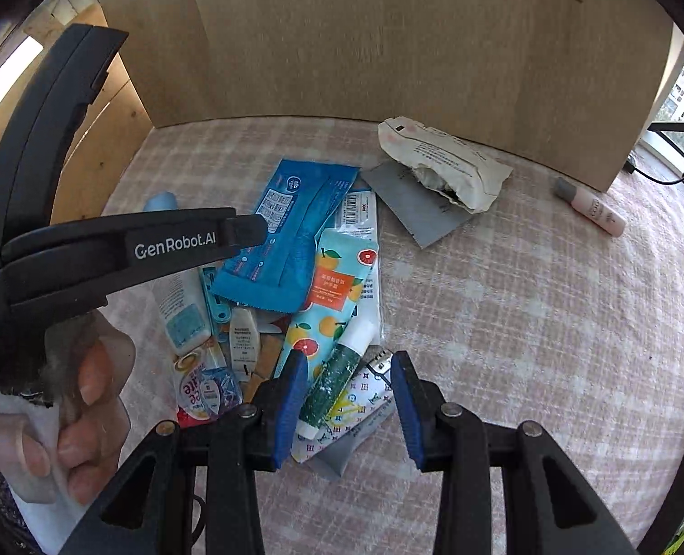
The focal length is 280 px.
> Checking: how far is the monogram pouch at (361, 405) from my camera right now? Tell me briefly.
Looking through the camera, the monogram pouch at (361, 405) is about 14.0 cm away.
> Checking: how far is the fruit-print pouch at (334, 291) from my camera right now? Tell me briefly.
Looking through the camera, the fruit-print pouch at (334, 291) is about 16.3 cm away.
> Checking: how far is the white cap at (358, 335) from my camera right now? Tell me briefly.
Looking through the camera, the white cap at (358, 335) is about 14.8 cm away.
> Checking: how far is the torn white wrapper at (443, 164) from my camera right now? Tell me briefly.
Looking through the camera, the torn white wrapper at (443, 164) is about 16.4 cm away.
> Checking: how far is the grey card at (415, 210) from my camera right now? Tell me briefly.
Looking through the camera, the grey card at (415, 210) is about 17.6 cm away.
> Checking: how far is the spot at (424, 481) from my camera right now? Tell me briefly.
Looking through the camera, the spot at (424, 481) is about 12.7 cm away.
